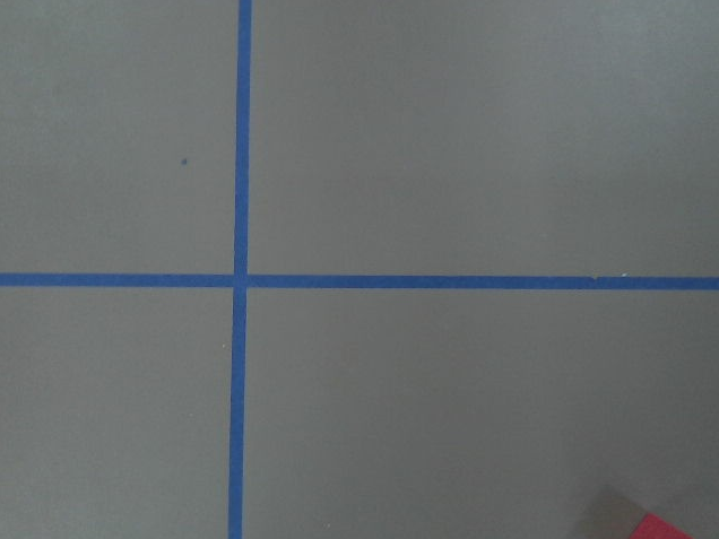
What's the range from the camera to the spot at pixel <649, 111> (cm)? about 41.2cm
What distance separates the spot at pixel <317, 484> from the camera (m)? about 0.386m
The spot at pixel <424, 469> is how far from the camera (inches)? about 15.3in
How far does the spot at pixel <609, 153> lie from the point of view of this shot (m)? about 0.409m
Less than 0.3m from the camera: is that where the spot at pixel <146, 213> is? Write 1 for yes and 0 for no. 0
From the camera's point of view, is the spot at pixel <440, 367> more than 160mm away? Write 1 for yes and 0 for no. 1
